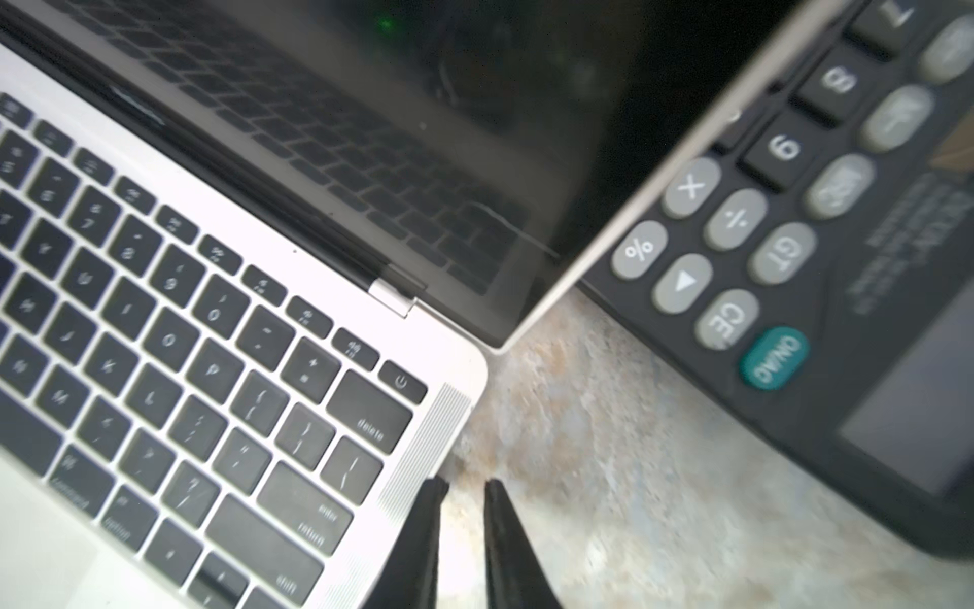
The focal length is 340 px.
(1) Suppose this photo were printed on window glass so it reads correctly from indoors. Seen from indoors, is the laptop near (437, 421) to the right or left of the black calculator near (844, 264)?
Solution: left
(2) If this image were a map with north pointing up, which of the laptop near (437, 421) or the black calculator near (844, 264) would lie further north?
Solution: the black calculator
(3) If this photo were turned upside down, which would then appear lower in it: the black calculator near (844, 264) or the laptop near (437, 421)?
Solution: the black calculator
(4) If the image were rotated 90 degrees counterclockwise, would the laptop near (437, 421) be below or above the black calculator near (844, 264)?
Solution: below
